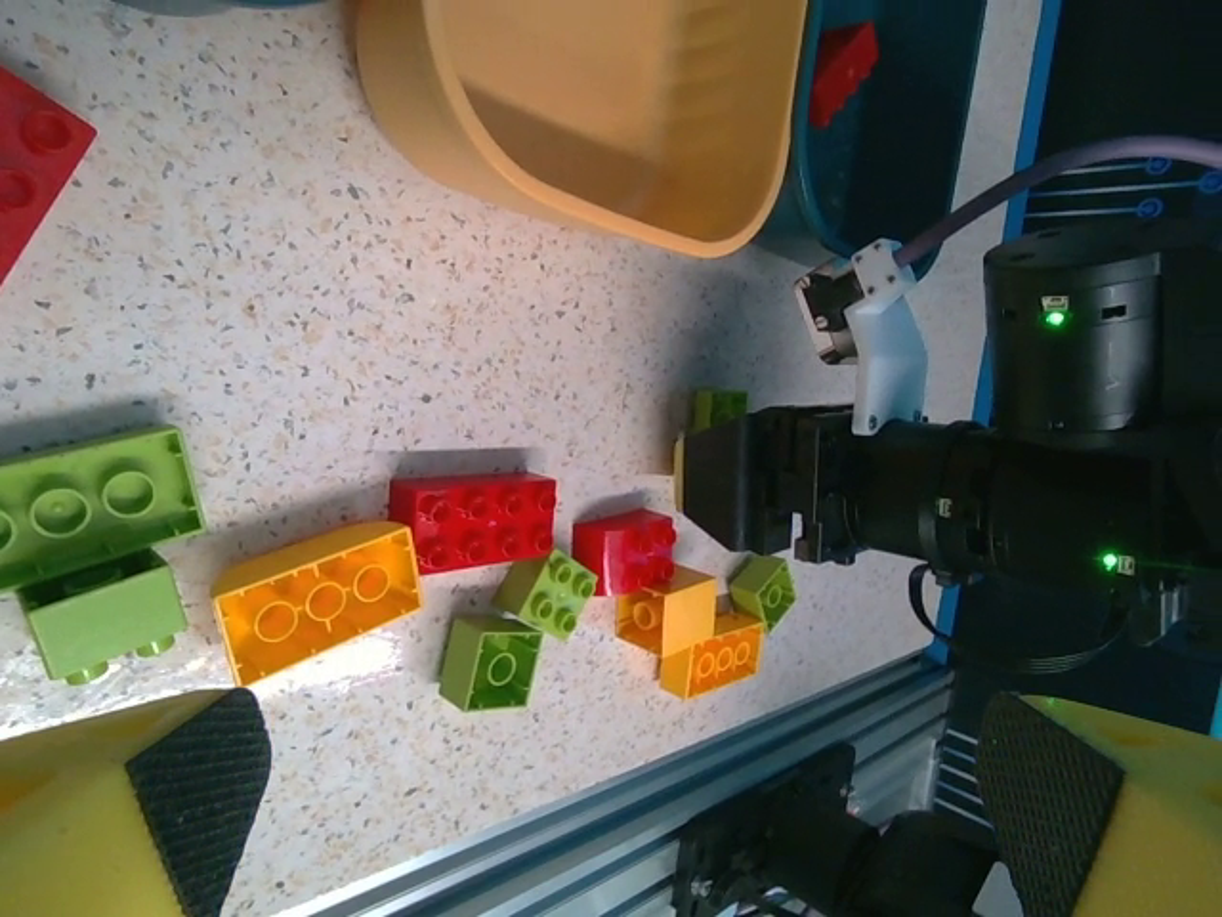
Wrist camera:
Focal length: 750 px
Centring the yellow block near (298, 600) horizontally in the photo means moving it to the right.
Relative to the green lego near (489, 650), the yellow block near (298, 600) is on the left in the image.
